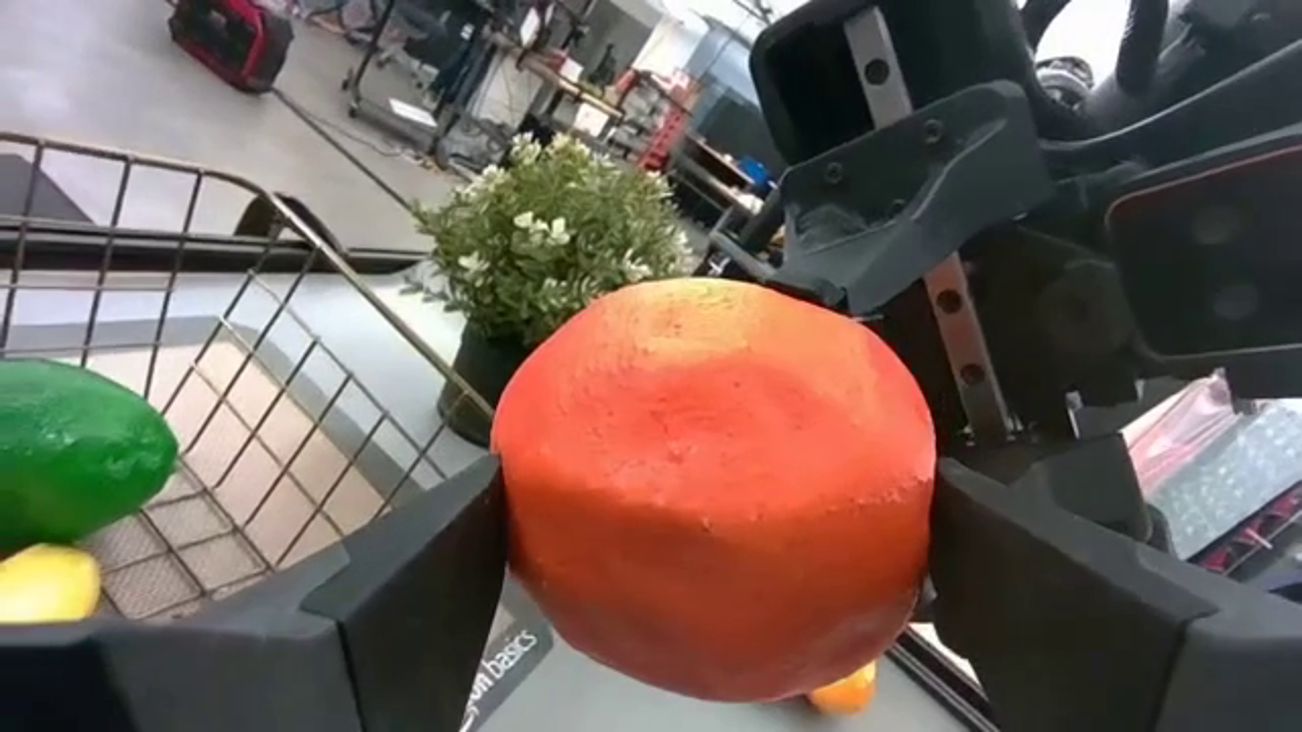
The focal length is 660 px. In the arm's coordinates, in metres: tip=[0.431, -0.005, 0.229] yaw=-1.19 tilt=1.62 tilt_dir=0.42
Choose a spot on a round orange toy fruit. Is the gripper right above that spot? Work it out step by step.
Round orange toy fruit: pixel (711, 489)
Spot straight below the gripper: (717, 487)
Error right in the image ≈ -0.009 m
Error up in the image ≈ -0.022 m
Image right, in the arm's axes = (cos(yaw), sin(yaw)) = (cos(-1.19), sin(-1.19)) = (0.372, -0.928)
Image up, in the arm's axes = (-sin(yaw), cos(yaw)) = (0.928, 0.372)
Move = error right × image right + error up × image up = -0.009 × (0.372, -0.928) + (-0.022) × (0.928, 0.372) = (-0.024, 0.000) m
New position = tip + move = (0.431, -0.005) + (-0.024, 0.000) = (0.407, -0.005) m
Distance to move = √((-0.024)² + 0.000²) = 0.024 m
Lined up (within 0.02 m)? 0.024 ≥ 0.02, so no
